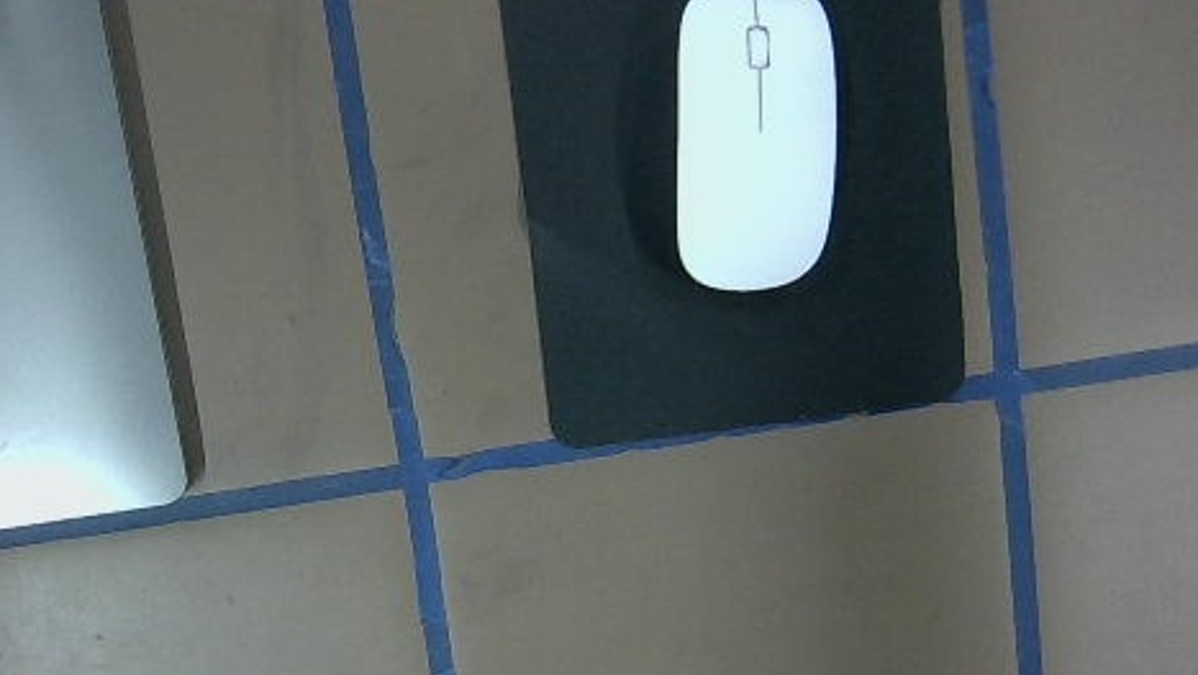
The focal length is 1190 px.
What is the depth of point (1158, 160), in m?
0.457
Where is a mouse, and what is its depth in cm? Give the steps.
Location: (752, 34)
Opposite edges: (678, 134), (835, 134)
Size in the image = 835 - 678 = 157 px
True size ≈ 5.7 cm
Distance = focal length * true size / size in the image = 1190 * 5.7 / 157 = 43.2 cm
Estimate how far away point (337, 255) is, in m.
0.465
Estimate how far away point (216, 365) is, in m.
0.472
